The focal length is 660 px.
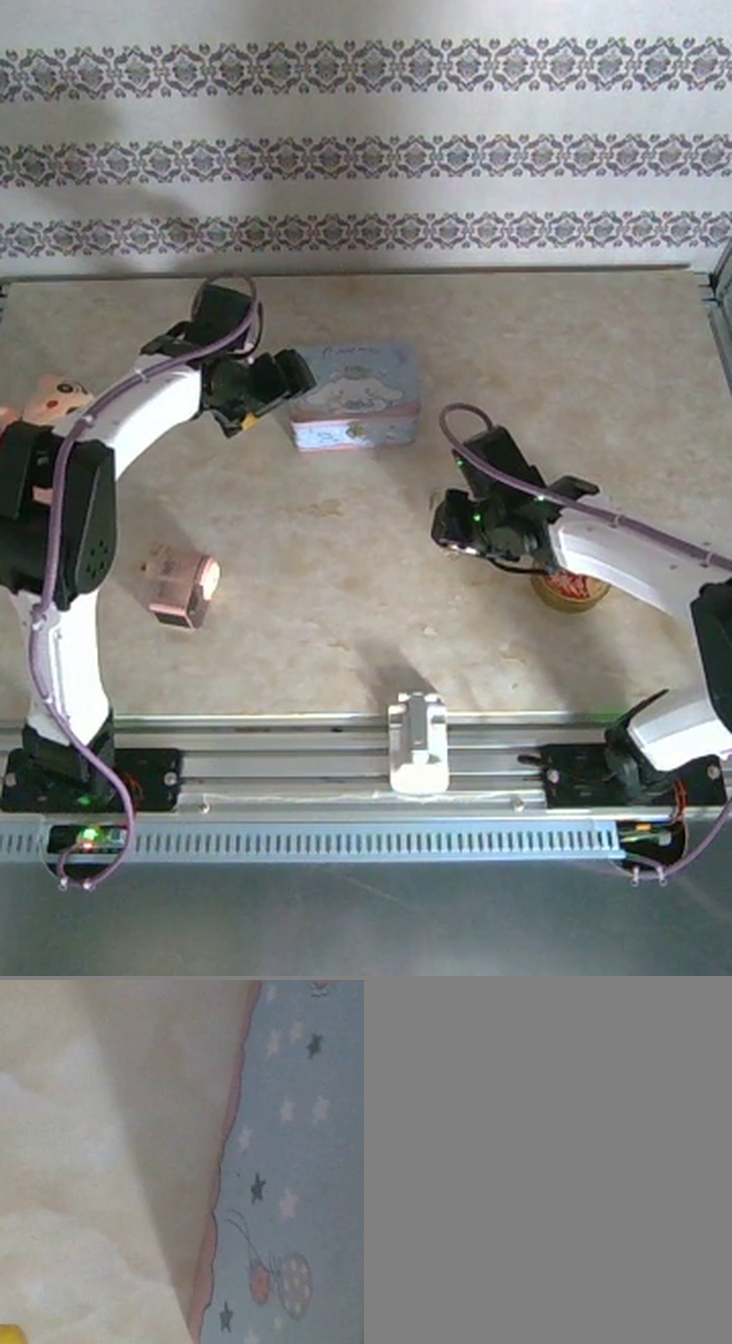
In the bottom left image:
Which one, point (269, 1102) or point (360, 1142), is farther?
point (269, 1102)

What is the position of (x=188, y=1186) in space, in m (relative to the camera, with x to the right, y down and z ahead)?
(0.002, 0.006, 0.164)

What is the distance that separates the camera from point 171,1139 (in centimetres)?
16.0

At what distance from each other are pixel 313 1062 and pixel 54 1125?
60 mm

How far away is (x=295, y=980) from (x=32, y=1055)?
0.059 meters

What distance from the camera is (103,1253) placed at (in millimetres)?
160

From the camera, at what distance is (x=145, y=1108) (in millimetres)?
157

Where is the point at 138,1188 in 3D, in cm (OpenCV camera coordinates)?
(-1.0, 0.6, 16.0)

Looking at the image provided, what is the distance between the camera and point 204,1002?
0.156 meters

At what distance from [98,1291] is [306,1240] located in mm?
62

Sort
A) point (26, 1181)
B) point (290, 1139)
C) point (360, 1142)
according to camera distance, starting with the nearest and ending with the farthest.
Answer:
point (360, 1142)
point (290, 1139)
point (26, 1181)

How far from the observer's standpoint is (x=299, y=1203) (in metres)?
0.123

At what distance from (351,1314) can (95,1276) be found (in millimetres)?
74

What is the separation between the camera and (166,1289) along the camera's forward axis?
16.7 cm

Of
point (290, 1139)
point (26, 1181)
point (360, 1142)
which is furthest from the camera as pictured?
point (26, 1181)

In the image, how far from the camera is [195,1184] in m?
0.164

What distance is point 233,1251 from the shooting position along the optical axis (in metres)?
0.149

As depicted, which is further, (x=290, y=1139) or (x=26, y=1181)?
(x=26, y=1181)

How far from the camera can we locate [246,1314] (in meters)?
0.138

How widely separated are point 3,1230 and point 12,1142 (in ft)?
0.064

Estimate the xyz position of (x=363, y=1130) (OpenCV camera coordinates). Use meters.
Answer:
(0.030, -0.005, 0.106)
